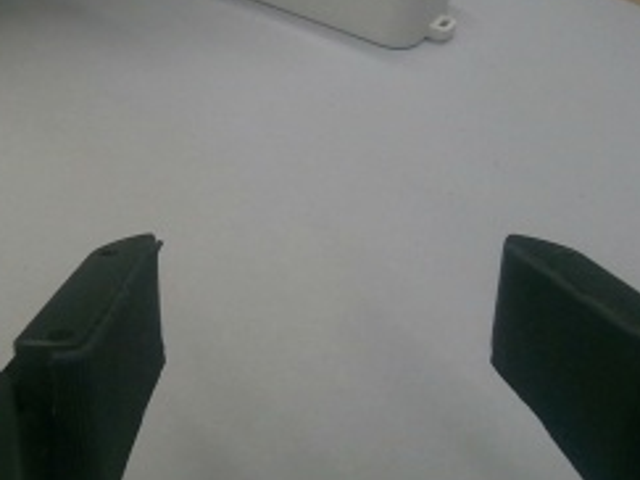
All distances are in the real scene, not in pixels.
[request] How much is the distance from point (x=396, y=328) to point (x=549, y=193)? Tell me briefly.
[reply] Close to 4.1 in.
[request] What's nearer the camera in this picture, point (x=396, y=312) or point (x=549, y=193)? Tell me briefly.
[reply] That's point (x=396, y=312).
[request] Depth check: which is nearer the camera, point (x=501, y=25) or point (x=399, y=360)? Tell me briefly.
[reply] The nearer one is point (x=399, y=360).
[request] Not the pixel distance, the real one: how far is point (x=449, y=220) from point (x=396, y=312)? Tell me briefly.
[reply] ~2.1 in
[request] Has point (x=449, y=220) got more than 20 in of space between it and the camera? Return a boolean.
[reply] False
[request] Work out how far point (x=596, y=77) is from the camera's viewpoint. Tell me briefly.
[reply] 12.7 in.
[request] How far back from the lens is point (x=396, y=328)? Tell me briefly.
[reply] Looks like 7.4 in.
